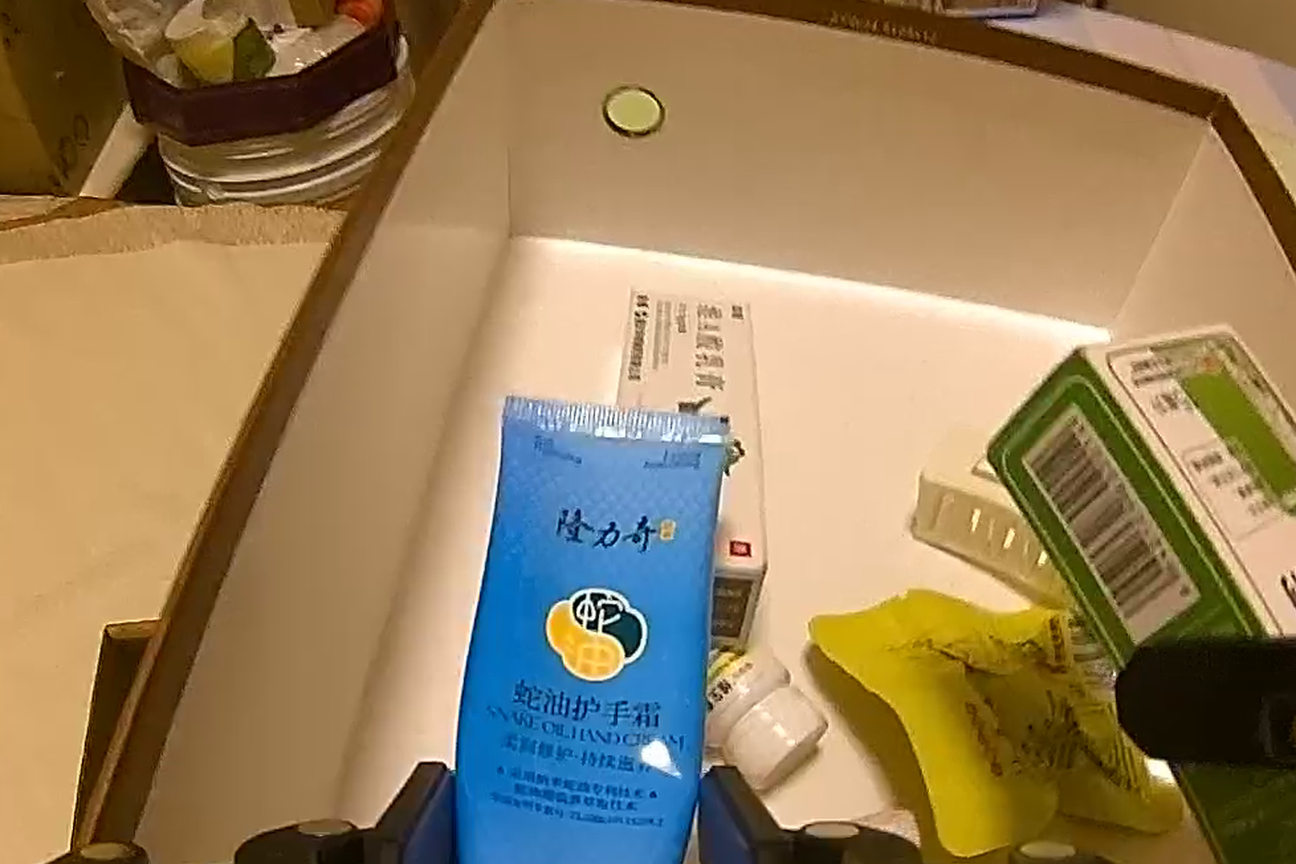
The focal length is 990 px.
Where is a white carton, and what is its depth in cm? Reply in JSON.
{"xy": [684, 357], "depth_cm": 27.5}
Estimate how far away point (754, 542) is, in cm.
22.5
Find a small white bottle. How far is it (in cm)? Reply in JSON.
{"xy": [769, 729], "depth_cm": 22.6}
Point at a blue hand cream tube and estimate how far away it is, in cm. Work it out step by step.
Position in the image: (589, 634)
Opposite edges: (460, 721), (702, 742)
Size in pixels = √((702 − 460)² + (742 − 721)²) = 243 px
Actual size ≈ 3.7 cm
Depth = focal length × actual size / size in pixels = 990 × 3.7 / 243 = 15.1 cm
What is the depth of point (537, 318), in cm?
33.0
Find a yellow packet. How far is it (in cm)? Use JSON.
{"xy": [979, 729], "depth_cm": 22.1}
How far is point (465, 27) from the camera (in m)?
0.248
